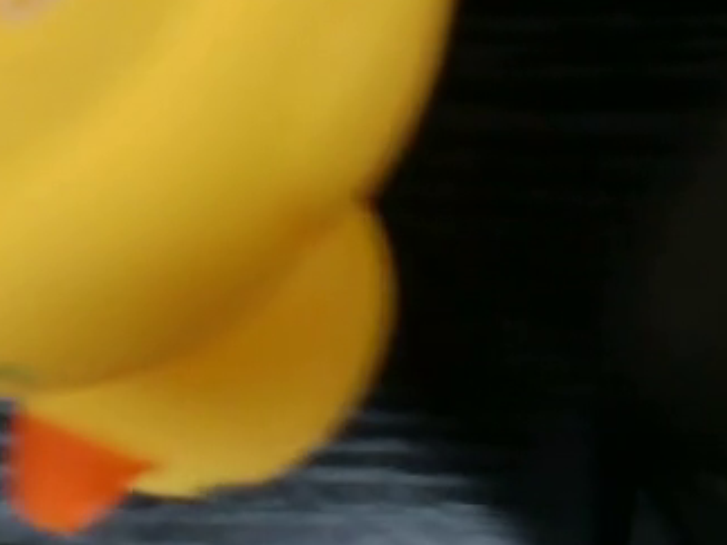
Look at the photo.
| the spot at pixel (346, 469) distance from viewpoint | 5.2 in. |
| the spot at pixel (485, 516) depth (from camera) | 5.4 in. |
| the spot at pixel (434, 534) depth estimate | 5.4 in. |
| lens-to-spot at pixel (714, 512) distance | 4.2 in. |
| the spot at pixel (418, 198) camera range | 4.8 in. |
